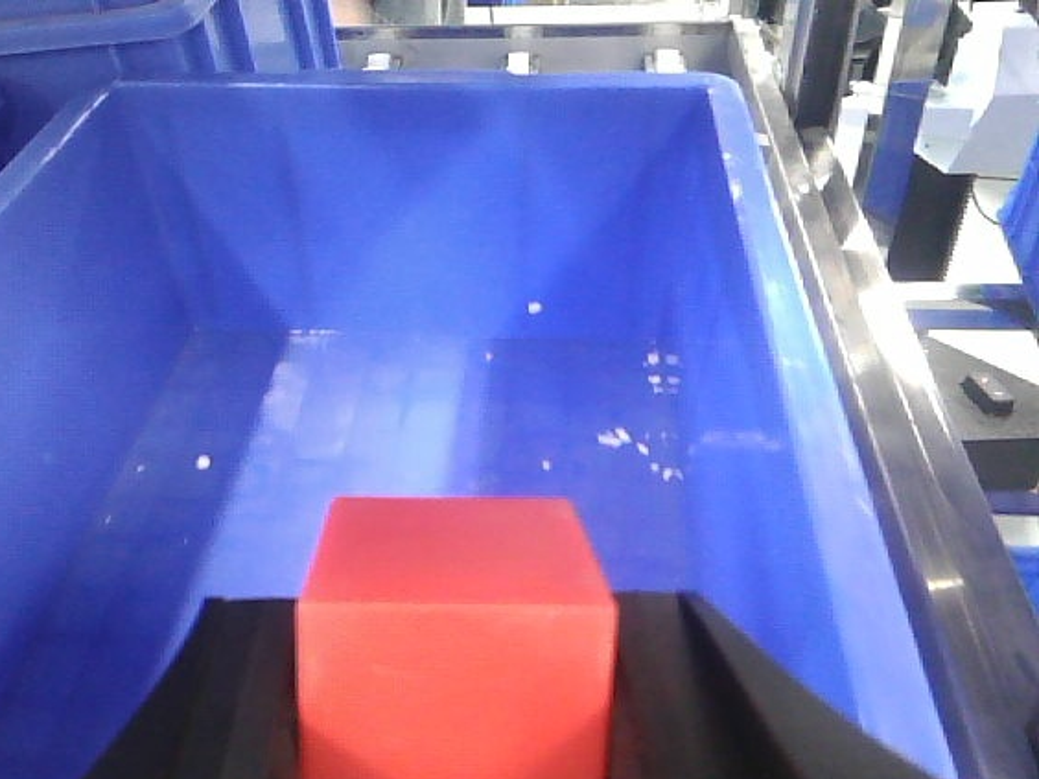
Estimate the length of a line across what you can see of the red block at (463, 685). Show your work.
Physical size ≈ 3.6 cm
Opposite edges: (297, 685), (612, 685)
Size in pixels = 612 − 297 = 315 px
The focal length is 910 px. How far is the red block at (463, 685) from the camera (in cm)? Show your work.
Depth = focal length × physical size ÷ size in pixels = 910 × 3.6 ÷ 315 = 10.4 cm
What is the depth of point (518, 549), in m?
0.115
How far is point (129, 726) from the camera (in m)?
0.089
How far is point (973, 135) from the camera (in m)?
1.310
